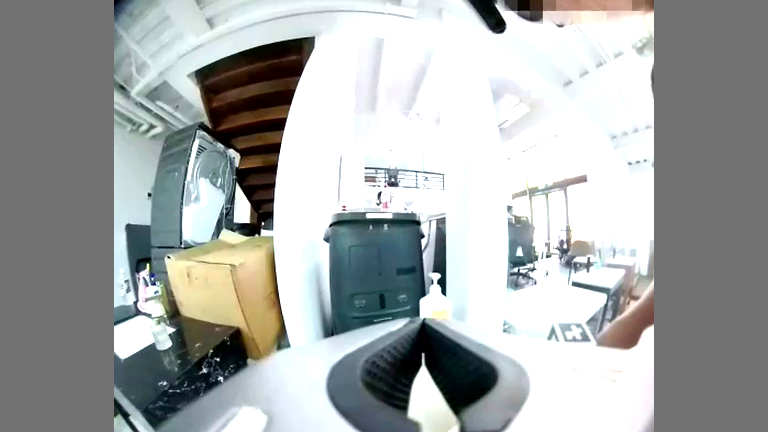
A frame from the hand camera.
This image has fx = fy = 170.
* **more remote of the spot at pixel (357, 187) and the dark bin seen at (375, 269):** The spot at pixel (357, 187).
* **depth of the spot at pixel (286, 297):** 0.73 m.
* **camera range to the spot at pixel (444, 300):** 0.48 m.
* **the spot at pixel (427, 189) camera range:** 6.20 m.
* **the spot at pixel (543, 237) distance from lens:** 4.22 m.
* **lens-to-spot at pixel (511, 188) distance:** 5.90 m.
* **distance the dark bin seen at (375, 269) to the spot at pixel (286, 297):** 0.47 m.
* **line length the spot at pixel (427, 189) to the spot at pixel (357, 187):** 4.70 m.
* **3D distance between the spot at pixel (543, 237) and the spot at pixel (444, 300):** 6.62 m.
